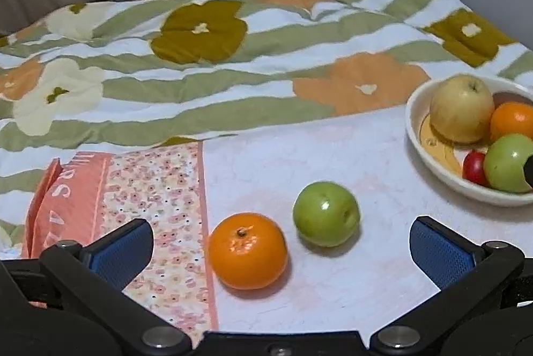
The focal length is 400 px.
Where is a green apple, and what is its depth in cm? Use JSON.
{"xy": [324, 209], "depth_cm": 30.2}
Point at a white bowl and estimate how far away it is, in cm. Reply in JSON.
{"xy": [420, 100], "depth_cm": 42.2}
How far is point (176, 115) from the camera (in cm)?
78.4
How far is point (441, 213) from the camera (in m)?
0.338
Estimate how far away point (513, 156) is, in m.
0.297
